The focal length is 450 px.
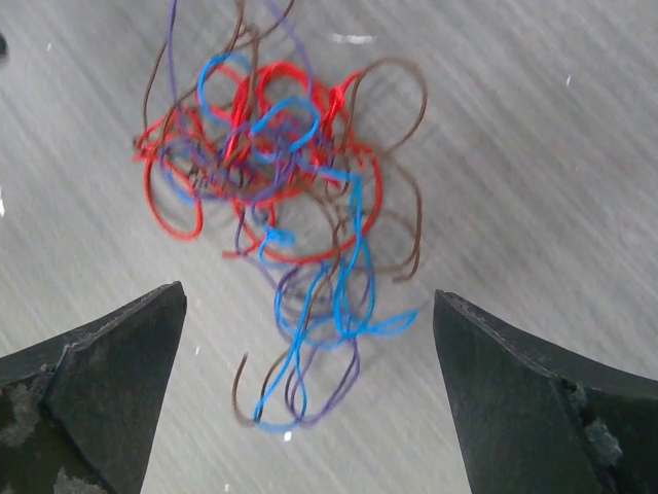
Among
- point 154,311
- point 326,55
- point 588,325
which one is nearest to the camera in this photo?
point 154,311

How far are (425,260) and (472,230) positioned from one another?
3.0 centimetres

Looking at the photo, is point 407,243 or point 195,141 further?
point 195,141

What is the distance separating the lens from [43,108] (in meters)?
0.313

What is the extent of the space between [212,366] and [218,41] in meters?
0.206

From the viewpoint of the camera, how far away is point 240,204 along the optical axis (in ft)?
0.893

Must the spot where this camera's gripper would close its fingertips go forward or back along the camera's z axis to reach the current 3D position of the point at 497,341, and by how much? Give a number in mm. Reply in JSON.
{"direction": "back", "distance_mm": 49}

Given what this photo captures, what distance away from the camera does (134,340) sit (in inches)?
4.28

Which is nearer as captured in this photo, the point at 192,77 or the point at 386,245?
the point at 386,245

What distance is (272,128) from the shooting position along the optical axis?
257 mm

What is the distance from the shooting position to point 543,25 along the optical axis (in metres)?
0.221

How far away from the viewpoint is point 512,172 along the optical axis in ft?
0.756

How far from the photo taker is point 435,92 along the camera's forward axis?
0.238 m

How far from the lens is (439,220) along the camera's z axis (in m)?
0.243

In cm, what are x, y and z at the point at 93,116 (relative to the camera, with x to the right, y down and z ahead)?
(-16.4, -9.0, 30.1)

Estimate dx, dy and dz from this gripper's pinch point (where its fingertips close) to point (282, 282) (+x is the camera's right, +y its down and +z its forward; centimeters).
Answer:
(-2.1, 0.4, 12.2)

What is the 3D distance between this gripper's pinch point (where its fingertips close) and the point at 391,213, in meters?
0.115

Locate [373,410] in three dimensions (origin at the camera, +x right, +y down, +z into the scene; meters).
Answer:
(0.026, 0.096, 0.262)

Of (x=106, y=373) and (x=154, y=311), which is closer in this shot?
(x=106, y=373)

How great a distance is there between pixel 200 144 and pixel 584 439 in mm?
258

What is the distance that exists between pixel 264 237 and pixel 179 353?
0.337 ft

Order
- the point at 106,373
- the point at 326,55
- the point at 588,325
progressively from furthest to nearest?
1. the point at 326,55
2. the point at 588,325
3. the point at 106,373

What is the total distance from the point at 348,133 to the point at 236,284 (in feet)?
0.379

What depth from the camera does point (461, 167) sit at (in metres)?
0.237

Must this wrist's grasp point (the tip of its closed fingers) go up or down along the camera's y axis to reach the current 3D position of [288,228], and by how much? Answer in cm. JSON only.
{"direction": "up", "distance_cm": 2.8}

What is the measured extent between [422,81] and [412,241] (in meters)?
0.086

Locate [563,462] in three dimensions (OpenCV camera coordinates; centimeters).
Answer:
(3.9, 3.6, 7.4)
